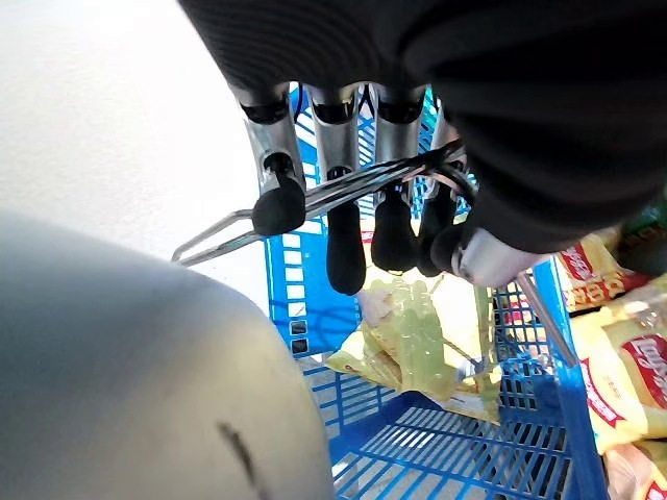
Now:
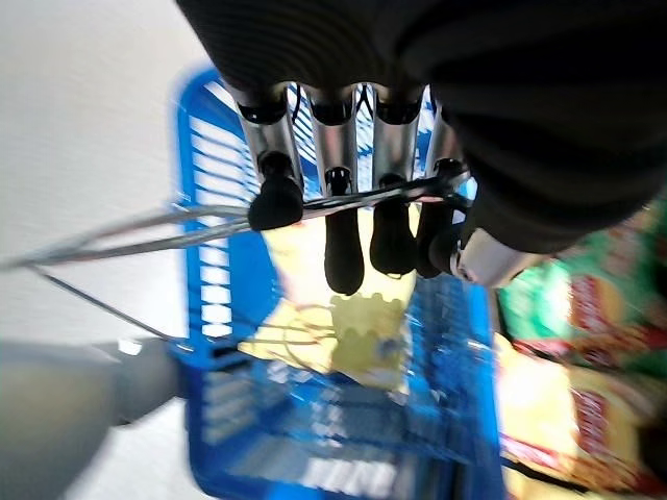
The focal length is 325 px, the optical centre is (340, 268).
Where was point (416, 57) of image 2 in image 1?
on the gripper
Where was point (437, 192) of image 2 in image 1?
moved
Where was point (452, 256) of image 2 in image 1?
on the gripper
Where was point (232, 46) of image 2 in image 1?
on the gripper
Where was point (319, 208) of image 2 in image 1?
on the gripper
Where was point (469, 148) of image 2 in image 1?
on the gripper
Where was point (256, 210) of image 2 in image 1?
on the gripper
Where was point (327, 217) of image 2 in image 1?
on the gripper
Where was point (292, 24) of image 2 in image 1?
on the gripper
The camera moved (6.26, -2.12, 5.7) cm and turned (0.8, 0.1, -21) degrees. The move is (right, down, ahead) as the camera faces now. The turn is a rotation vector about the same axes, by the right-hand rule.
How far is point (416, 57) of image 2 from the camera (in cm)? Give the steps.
Same point in image 1: it moves with the camera, so can't triangulate
Depth: about 5.6 cm
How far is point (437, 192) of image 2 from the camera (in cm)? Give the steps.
Same point in image 1: it moved, so can't triangulate
Depth: about 12.9 cm
